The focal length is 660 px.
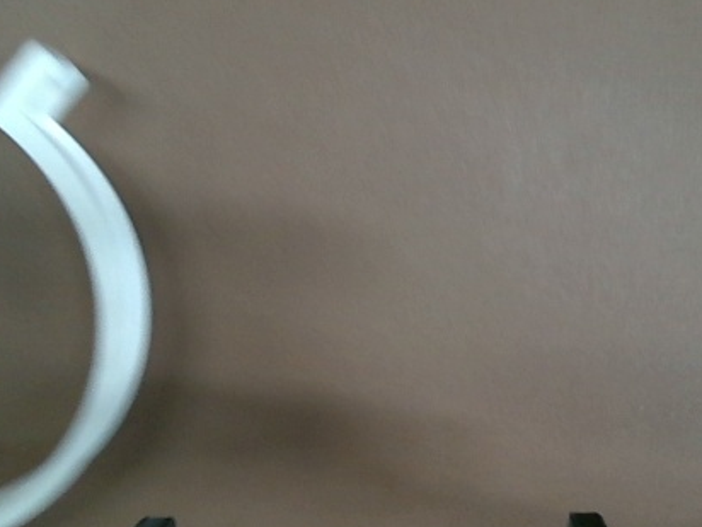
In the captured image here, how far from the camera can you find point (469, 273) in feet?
0.756

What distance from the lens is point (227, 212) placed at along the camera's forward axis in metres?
0.226

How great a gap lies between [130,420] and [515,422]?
0.447 feet

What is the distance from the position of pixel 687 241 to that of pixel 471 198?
8.3 cm

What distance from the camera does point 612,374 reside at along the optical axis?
0.776 feet

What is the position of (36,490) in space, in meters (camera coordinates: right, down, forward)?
(-0.100, 0.073, 0.219)

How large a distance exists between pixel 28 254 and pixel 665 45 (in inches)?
8.94

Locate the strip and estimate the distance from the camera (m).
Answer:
[104,306], 0.214 m

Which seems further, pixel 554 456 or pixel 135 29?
pixel 554 456

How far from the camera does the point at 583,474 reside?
24.1 cm

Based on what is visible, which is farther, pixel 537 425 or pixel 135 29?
pixel 537 425

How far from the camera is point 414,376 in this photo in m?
0.235

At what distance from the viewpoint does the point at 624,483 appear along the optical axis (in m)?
0.242

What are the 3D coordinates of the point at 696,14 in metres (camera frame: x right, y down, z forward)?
(0.121, -0.087, 0.221)

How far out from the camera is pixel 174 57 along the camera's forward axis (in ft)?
0.720

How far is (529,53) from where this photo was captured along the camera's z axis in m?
0.222

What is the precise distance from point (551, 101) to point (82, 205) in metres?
0.155
